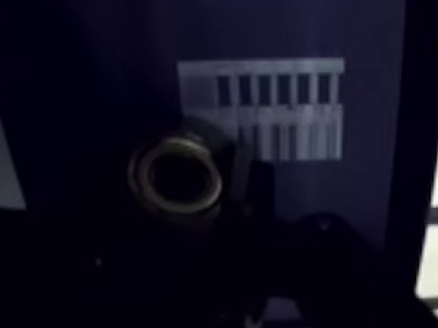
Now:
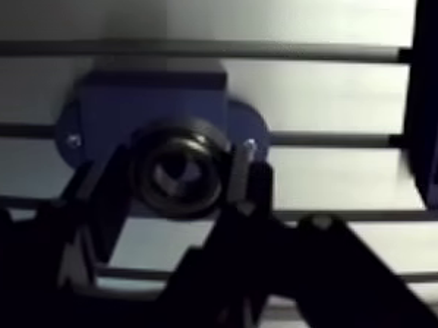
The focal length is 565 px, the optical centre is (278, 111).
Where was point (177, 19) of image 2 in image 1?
out of view
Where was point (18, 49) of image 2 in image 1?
out of view
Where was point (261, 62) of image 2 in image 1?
out of view
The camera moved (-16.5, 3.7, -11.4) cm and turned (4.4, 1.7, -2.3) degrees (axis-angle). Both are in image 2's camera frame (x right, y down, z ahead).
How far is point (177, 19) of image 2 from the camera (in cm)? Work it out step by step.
Same point in image 1: out of view, so can't triangulate
Depth: about 28.0 cm
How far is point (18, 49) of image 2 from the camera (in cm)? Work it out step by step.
Same point in image 1: out of view, so can't triangulate
Depth: about 28.9 cm
